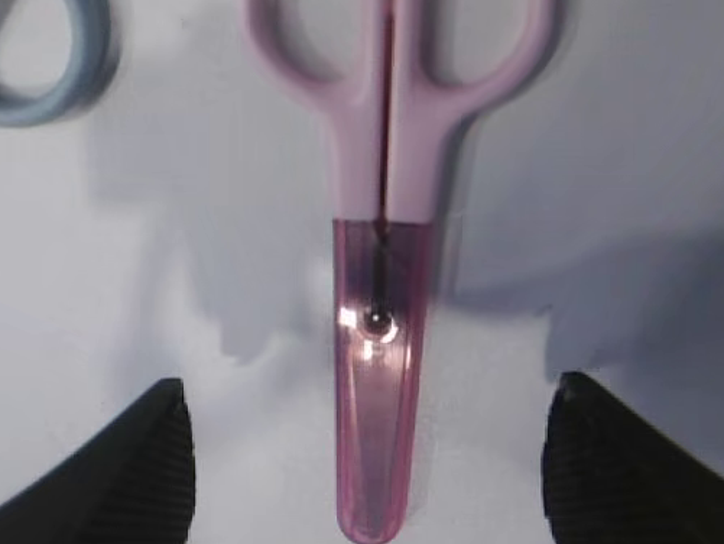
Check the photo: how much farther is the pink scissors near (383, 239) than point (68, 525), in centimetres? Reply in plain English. The depth gap between point (68, 525) and the farther pink scissors near (383, 239) is 5.3 cm.
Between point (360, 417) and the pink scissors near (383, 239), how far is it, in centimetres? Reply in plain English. Point (360, 417) lies at a distance from the pink scissors near (383, 239) of about 3.7 cm.
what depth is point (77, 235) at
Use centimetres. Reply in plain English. The distance from the camera to point (77, 235) is 14.0 cm.
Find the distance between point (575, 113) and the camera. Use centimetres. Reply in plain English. Point (575, 113) sits 12.3 cm from the camera.
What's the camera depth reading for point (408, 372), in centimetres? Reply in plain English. The camera sees point (408, 372) at a depth of 13.8 cm.
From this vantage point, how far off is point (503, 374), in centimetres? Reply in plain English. By my estimate, point (503, 374) is 13.9 cm from the camera.
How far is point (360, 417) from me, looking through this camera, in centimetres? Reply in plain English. The distance between the lens and point (360, 417) is 14.1 cm.
